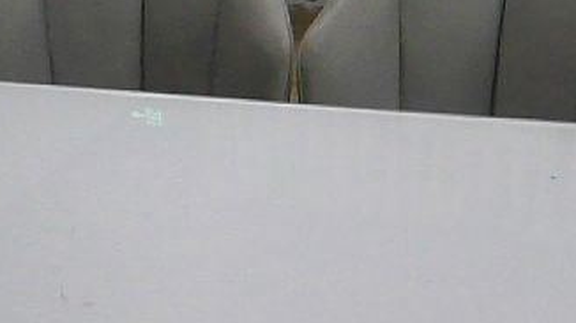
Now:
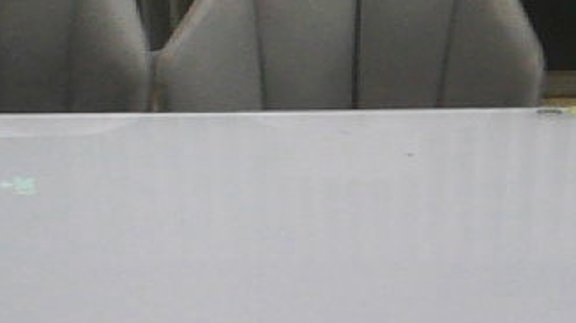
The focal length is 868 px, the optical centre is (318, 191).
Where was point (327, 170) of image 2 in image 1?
[466, 186]
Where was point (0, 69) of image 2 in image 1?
[150, 39]
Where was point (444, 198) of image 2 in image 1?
out of view
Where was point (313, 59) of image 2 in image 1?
[453, 49]
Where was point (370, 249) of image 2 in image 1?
[508, 284]
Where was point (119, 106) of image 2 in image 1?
[258, 86]
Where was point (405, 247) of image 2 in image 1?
[544, 286]
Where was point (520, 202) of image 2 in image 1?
out of view
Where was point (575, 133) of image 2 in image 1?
out of view
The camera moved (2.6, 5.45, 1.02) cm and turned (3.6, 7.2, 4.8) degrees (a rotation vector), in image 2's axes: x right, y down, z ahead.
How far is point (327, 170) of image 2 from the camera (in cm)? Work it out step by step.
Match in image 1: (466, 186)
Lens distortion: small
Without the rotation = (466, 186) rotated by (-3.6, -7.2, -4.8) degrees = (357, 233)
Disparity in y = 233 − 170 = 63 px
Pixels from centre = 233 − 191 = 42 px
Depth = (focal length × move down − pixels from centre × move ahead) / disparity = (868 × 5.45 − 42 × 1.02) / 63 = (4730.6 − 42.84) / 63 = 4687.76 / 63 = 74.4 cm
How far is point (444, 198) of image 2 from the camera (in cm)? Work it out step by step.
Match in image 1: out of view, so can't triangulate
Estimated depth ≈ 67.6 cm
